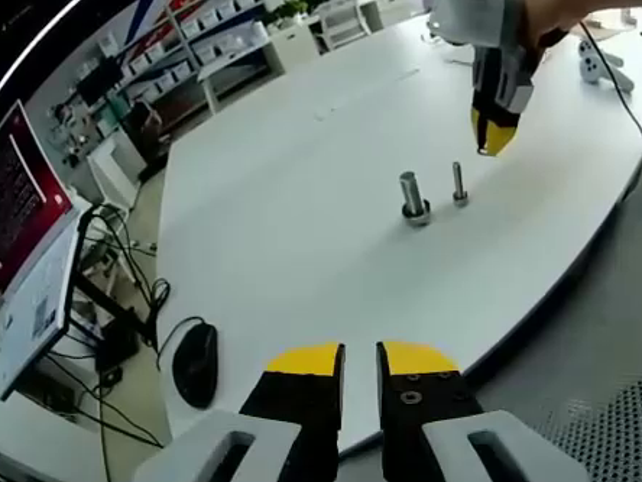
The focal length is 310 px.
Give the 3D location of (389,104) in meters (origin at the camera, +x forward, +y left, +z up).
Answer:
(0.584, -0.141, 0.283)

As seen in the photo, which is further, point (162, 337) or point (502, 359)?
point (162, 337)

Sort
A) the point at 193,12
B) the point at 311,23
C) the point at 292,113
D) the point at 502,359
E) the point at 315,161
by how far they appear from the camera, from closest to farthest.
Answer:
the point at 502,359, the point at 315,161, the point at 292,113, the point at 311,23, the point at 193,12

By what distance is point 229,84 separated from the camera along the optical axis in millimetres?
4393

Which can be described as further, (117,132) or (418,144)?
(117,132)

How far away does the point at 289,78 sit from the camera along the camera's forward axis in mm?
1025

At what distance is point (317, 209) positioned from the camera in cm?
45.6

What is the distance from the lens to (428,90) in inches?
22.43

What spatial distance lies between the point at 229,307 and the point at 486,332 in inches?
12.48

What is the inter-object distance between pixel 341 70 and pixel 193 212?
0.64 meters

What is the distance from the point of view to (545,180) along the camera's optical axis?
310 mm

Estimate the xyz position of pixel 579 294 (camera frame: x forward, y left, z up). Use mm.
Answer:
(225, -256, -64)

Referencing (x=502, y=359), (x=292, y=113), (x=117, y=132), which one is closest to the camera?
(x=502, y=359)

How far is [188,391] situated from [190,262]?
0.826 ft

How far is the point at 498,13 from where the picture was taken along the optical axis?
0.550ft

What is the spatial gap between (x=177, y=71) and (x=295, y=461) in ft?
17.71

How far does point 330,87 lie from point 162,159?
3.68 metres

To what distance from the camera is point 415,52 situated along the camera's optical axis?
757 millimetres

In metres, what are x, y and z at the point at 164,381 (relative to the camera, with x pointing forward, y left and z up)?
(0.360, 0.224, -0.201)

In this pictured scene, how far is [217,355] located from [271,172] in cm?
36.3

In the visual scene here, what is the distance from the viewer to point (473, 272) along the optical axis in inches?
11.36

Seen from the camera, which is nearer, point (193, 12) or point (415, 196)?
point (415, 196)

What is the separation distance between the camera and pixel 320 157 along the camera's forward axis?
0.55 meters
